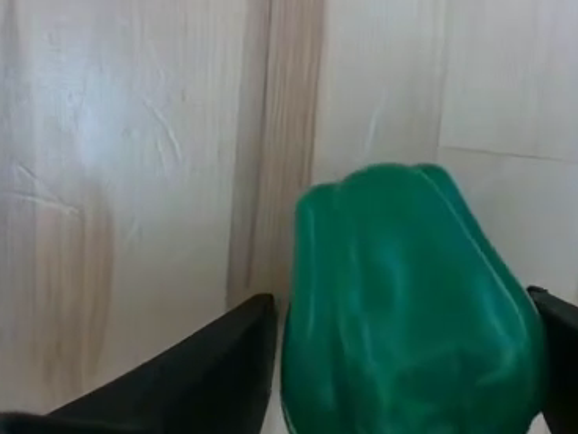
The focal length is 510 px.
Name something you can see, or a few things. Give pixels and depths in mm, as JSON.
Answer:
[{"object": "dark green pepper", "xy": [407, 332], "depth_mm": 78}]

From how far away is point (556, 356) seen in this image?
83 millimetres

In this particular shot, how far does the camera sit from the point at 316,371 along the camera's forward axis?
0.268ft

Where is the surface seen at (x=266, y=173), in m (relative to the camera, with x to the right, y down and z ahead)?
(-0.005, -0.009, 0.111)

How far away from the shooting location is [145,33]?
0.348ft

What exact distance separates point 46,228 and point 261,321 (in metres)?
0.050

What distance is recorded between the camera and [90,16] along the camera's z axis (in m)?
0.105

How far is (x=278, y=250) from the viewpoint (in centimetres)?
11.3

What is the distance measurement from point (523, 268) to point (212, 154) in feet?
0.250

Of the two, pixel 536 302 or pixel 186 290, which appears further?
pixel 186 290

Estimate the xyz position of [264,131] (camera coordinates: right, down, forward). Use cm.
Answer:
(-0.5, -1.8, 10.9)

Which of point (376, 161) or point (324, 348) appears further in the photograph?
point (376, 161)

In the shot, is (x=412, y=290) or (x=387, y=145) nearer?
(x=412, y=290)

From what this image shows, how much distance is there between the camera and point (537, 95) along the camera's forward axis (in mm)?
111

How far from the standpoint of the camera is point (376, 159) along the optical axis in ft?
0.364

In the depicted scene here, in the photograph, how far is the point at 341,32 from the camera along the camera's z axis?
107 mm

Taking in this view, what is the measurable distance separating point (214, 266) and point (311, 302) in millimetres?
34

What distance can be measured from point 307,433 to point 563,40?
9.9 centimetres
